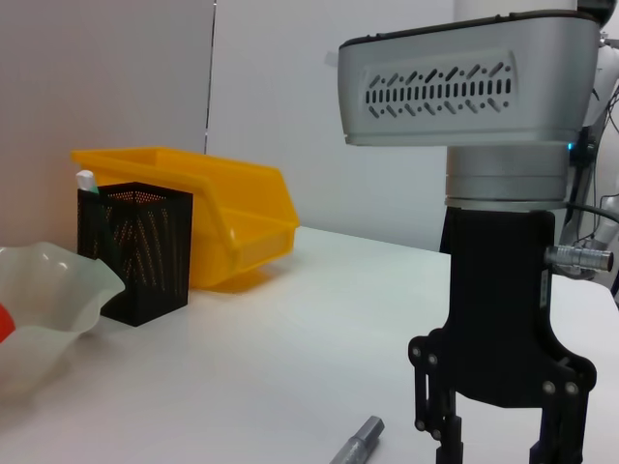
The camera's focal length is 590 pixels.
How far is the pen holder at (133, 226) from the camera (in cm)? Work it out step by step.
Physical size ≈ 9.6 cm
Edge pixels: (78, 253), (189, 255)
Size in pixels = √((189 - 78)² + (255 - 253)²) = 111 px
Distance from the camera = focal length × physical size / size in pixels = 590 × 9.6 / 111 = 51.0 cm
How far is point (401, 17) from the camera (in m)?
0.860
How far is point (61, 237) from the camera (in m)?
0.706
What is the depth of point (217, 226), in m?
0.568
